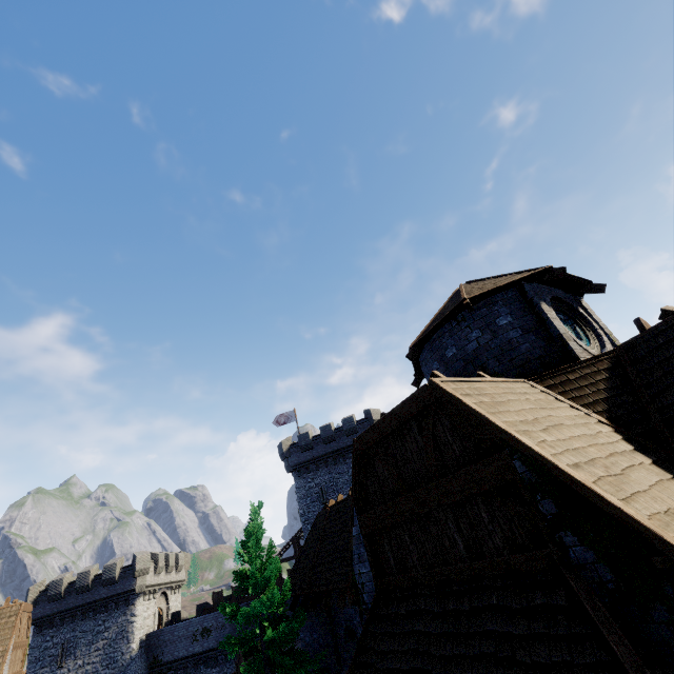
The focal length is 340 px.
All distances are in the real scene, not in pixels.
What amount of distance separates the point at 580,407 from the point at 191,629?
41.2 metres

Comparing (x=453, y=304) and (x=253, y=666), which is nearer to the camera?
(x=453, y=304)

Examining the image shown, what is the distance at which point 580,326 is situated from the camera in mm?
10180

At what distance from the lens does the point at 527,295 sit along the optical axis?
923 centimetres

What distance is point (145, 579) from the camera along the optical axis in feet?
111

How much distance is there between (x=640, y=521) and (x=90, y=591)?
46.4 metres

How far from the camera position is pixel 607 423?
20.9 ft

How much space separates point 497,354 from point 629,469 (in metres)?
4.37

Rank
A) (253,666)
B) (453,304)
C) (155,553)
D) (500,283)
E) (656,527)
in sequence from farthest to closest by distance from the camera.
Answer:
(155,553) → (253,666) → (453,304) → (500,283) → (656,527)

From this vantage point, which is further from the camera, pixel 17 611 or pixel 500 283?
pixel 17 611

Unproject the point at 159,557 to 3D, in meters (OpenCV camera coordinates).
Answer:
(-19.17, 23.83, 36.41)

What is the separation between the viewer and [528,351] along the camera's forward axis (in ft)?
28.3

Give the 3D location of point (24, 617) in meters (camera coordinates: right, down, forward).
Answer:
(-17.45, 15.68, 18.83)

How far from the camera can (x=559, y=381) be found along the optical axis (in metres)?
7.58

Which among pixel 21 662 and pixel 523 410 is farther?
pixel 21 662

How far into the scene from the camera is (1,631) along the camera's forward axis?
54.9 ft

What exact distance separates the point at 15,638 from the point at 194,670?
20.5m

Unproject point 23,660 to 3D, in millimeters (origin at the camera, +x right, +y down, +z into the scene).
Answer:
(-17737, 18333, 19078)

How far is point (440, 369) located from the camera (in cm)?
1044

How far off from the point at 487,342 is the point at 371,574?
6.35 meters

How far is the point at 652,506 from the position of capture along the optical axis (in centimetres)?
406

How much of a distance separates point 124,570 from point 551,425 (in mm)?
43566

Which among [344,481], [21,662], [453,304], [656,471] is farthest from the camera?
[344,481]
